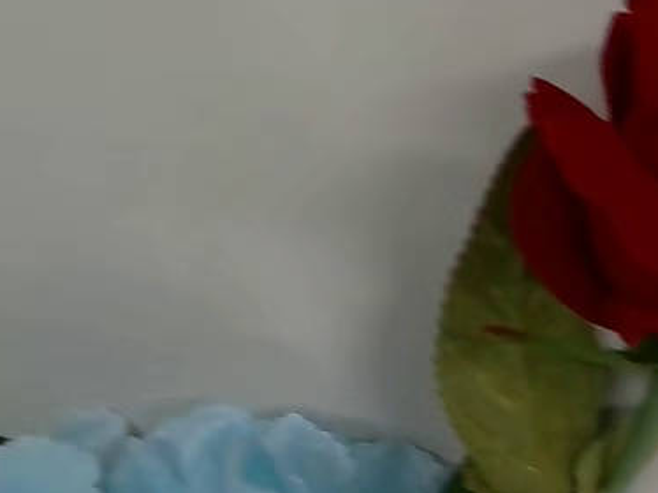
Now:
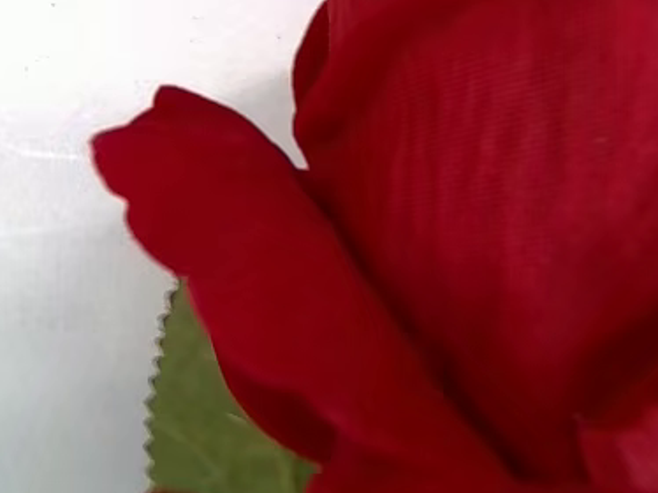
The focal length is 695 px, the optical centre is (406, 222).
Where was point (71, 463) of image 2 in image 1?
[370, 287]
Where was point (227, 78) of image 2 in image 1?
[504, 47]
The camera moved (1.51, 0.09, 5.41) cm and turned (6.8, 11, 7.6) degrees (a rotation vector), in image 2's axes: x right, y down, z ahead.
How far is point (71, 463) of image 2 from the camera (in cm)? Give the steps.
Match in image 1: (370, 287)
Lens distortion: small
Corrected for the turn = (370, 287) rotated by (-6.8, -11, -7.6) degrees = (247, 388)
Shift in x = 247 − 71 = 176 px
Pixels from centre = 247 − 406 = -159 px
Depth = (focal length × move right − pixels from centre × move ahead) ÷ shift = (695 × 1.51 − (-159) × 5.41) ÷ 176 = (1049.45 − (-860.19)) ÷ 176 = 1909.64 ÷ 176 = 10.9 cm
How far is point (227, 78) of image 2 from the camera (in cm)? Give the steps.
Match in image 1: (504, 47)
Lens distortion: small
Corrected for the turn = (504, 47) rotated by (-6.8, -11, -7.6) degrees = (352, 131)
Shift in x = 352 − 227 = 125 px
Pixels from centre = 352 − 406 = -54 px
Depth = (focal length × move right − pixels from centre × move ahead) ÷ shift = (695 × 1.51 − (-54) × 5.41) ÷ 125 = (1049.45 − (-292.14)) ÷ 125 = 1341.59 ÷ 125 = 10.7 cm
